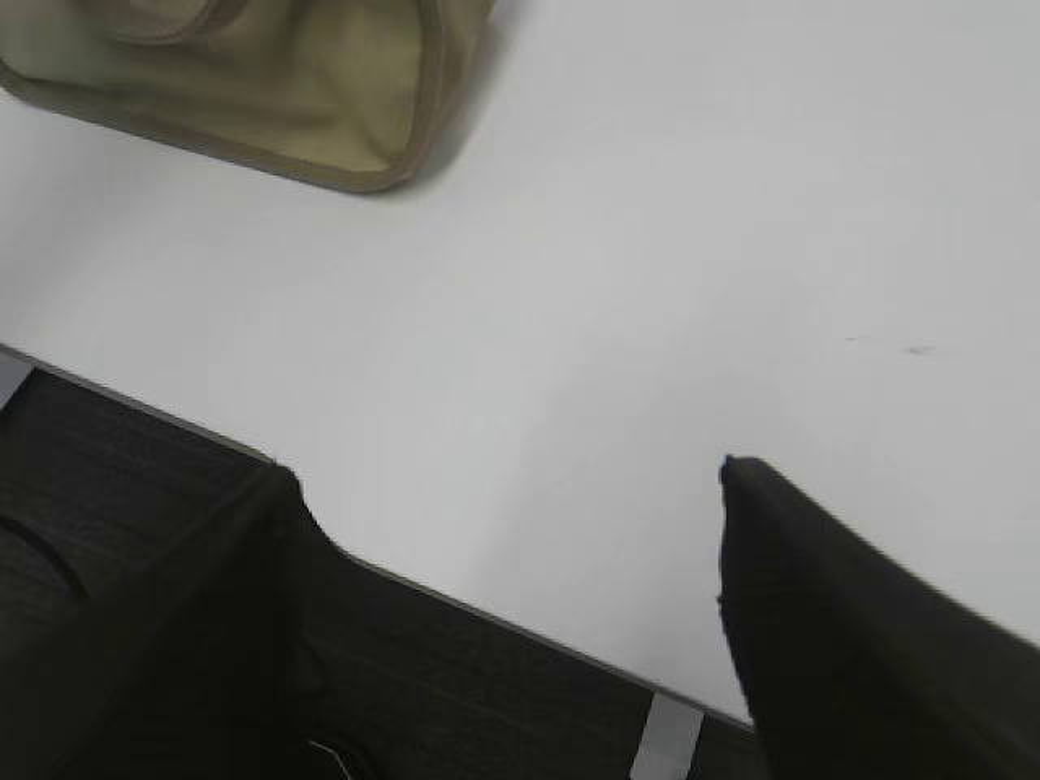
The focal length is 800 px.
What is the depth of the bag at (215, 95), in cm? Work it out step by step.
Actual size ≈ 21.4 cm
Endpoints: (17, 95), (457, 95)
Apparent size = 457 - 17 = 440 px
Distance from the camera = focal length · actual size / apparent size = 800 · 21.4 / 440 = 38.9 cm
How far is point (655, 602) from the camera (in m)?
0.29
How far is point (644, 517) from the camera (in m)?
0.31
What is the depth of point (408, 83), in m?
0.34
